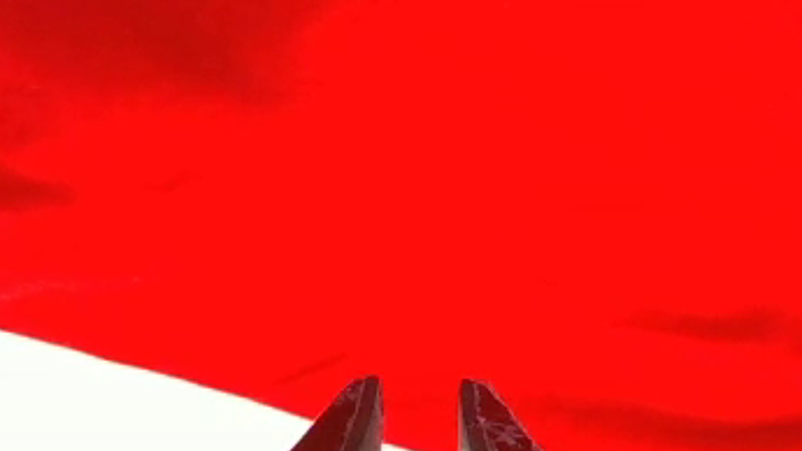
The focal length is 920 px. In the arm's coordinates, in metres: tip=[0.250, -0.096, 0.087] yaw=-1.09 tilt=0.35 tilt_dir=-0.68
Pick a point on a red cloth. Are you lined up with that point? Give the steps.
Red cloth: at (682, 80)
Going straight down, the gripper lands at: (317, 155)
Error right in the picture ≈ 0.086 m
Error up in the picture ≈ 0.006 m
Picture right, in the arm's axes = (cos(yaw), sin(yaw)) = (cos(-1.09), sin(-1.09)) = (0.462, -0.887)
Picture up, in the arm's axes = (-sin(yaw), cos(yaw)) = (0.887, 0.462)
Move = error right × picture right + error up × picture up = 0.086 × (0.462, -0.887) + 0.006 × (0.887, 0.462) = (0.045, -0.074) m
New position = tip + move = (0.250, -0.096) + (0.045, -0.074) = (0.295, -0.170) m
Length of the move = √(0.045² + (-0.074)²) = 0.087 m
Lined up (within 0.02 m)? 0.087 ≥ 0.02, so no
